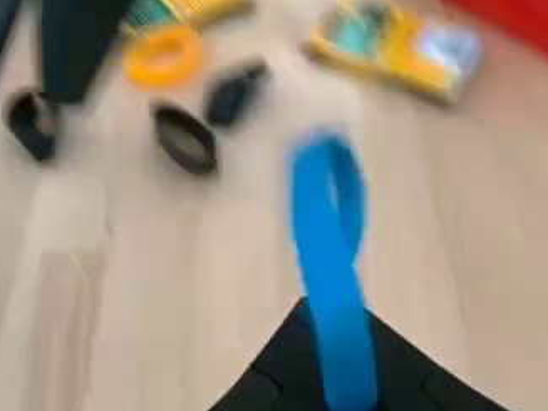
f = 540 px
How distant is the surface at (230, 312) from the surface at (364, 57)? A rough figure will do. 0.21 metres
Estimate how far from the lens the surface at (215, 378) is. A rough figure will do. 0.26 metres
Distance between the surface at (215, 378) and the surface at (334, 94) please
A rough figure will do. 0.21 metres
